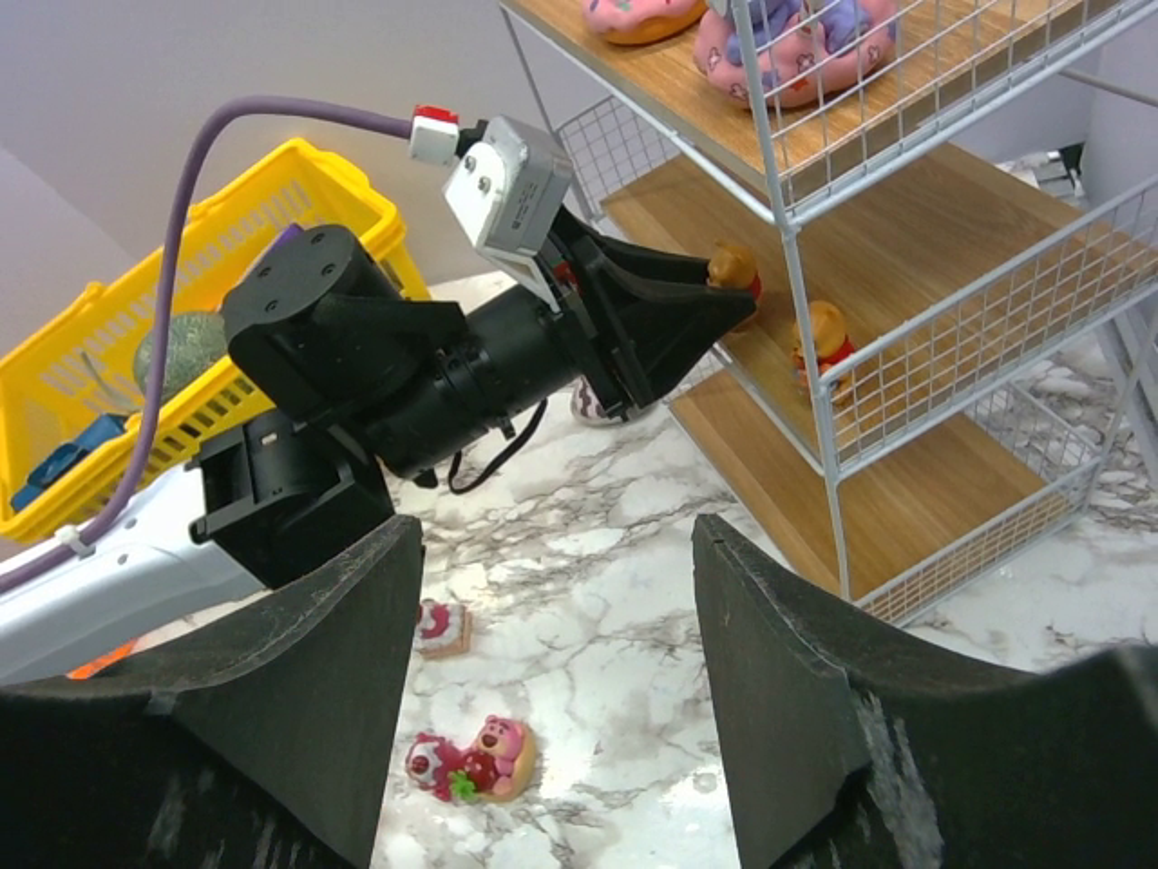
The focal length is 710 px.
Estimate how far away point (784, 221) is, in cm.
21.5
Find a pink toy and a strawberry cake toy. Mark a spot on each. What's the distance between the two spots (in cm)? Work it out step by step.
Pink toy: at (798, 49), depth: about 21.3 cm
Strawberry cake toy: at (444, 623), depth: about 62.6 cm
Difference in the image plane: about 33.8 cm
Depth difference = 62.6 - 21.3 = 41.3 cm
Total distance = sqrt(difference in the image plane^2 + depth difference^2) = sqrt(33.8^2 + 41.3^2) = 53.4 cm
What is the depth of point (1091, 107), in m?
0.698
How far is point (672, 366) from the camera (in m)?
0.375
